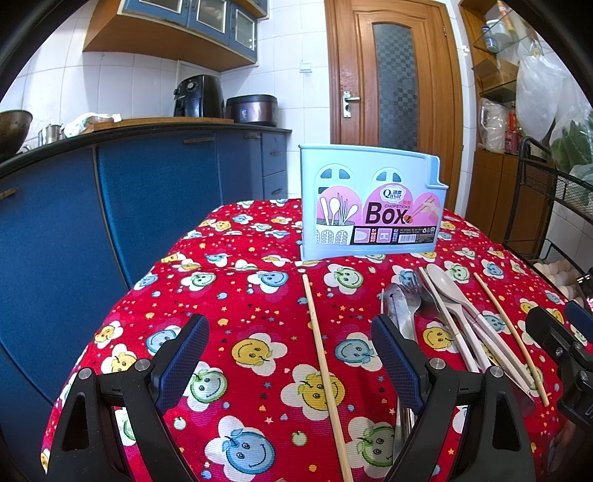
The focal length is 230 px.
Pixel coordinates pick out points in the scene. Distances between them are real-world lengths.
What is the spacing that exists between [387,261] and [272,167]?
1131mm

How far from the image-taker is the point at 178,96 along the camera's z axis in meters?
0.775

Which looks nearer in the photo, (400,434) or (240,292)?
(400,434)

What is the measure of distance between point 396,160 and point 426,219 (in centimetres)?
8.6

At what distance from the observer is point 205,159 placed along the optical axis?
683 millimetres

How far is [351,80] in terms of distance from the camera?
3.515 ft

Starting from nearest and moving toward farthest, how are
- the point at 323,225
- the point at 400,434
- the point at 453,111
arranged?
the point at 400,434
the point at 323,225
the point at 453,111

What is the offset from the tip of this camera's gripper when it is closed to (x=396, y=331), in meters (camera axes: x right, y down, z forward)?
(0.046, 0.000, -0.040)

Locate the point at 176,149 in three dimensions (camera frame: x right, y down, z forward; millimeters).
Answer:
(-330, -299, 549)

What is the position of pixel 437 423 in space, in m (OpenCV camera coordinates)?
(0.040, 0.047, 0.041)

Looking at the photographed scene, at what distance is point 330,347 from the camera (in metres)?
0.157

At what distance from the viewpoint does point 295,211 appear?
17.77 inches

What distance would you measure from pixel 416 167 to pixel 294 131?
1.330 metres

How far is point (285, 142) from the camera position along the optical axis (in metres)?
1.363

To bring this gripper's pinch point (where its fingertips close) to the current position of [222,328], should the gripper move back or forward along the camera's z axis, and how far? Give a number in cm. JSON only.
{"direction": "forward", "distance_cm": 4.2}

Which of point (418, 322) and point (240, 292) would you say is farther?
point (240, 292)

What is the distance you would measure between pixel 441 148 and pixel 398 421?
4.978 ft

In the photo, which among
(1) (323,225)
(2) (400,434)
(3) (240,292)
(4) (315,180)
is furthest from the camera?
(1) (323,225)

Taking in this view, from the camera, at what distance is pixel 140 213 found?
1.564 feet

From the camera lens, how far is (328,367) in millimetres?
139

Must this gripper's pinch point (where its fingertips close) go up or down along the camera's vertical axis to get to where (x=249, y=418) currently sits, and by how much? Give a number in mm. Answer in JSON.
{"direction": "down", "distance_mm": 60}

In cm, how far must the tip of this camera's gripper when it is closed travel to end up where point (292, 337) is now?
4.6

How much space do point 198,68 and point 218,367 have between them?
5.409 feet

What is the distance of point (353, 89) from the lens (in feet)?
3.606

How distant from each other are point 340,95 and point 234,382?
150.2 cm

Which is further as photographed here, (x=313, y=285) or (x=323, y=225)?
(x=323, y=225)

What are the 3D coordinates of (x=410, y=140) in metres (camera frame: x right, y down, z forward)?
(0.727, -0.700, 1.149)
